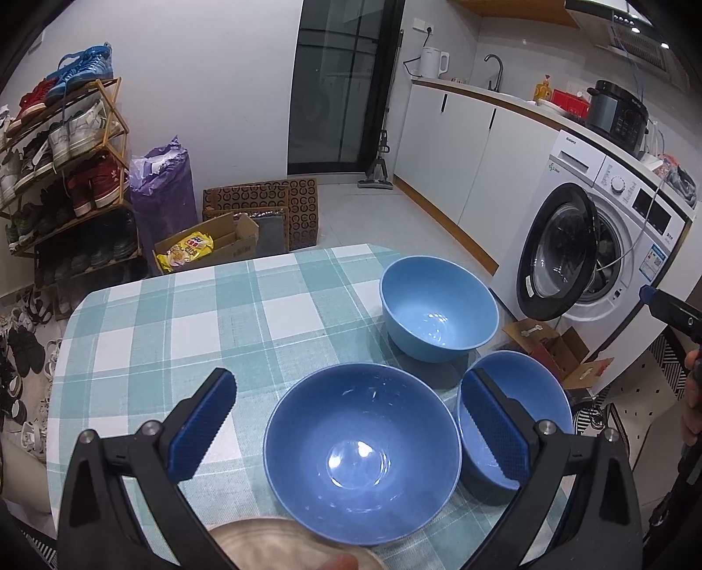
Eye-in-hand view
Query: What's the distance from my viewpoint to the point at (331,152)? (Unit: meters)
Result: 1.712 m.
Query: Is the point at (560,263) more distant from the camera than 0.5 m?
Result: Yes.
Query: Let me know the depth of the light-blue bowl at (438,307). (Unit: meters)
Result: 0.411 m.
